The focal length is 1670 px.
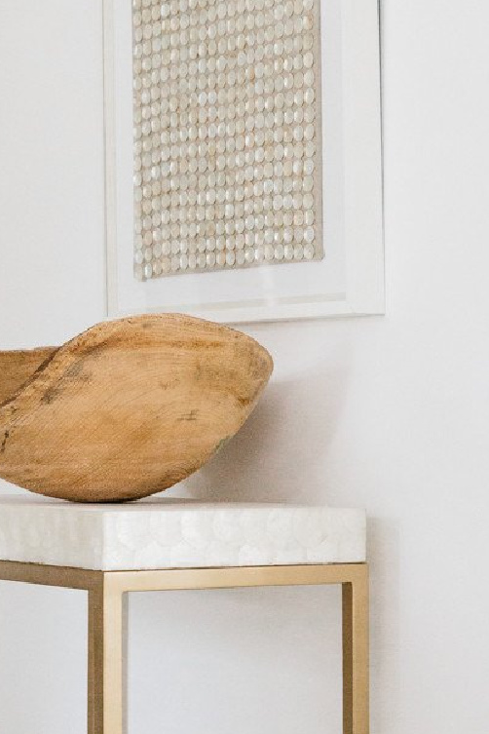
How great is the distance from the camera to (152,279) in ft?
8.13

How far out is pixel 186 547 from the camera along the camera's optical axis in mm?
1888

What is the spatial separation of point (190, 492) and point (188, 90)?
58 centimetres

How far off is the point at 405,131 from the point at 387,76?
0.08 m

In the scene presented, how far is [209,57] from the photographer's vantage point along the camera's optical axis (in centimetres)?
235

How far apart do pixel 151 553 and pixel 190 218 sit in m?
0.68

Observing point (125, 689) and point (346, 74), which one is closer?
point (346, 74)

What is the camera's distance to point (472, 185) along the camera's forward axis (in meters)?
1.97

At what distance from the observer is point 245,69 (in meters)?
2.28

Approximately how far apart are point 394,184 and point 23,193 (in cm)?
96

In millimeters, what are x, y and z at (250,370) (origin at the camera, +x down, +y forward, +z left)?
(5, 2109, -8)

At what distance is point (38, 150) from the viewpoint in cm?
282

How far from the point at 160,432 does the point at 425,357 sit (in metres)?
0.34

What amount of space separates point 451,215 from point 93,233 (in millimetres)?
827

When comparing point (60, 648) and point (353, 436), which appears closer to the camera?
point (353, 436)

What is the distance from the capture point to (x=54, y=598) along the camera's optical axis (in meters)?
2.75

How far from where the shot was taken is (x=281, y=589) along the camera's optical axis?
7.34ft

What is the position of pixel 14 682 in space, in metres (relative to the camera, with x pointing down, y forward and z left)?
(0.54, 2.84, 0.39)

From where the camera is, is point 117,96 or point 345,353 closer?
point 345,353

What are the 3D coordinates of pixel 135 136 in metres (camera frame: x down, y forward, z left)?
(-0.34, 2.50, 0.16)

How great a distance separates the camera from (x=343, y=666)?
79.9 inches
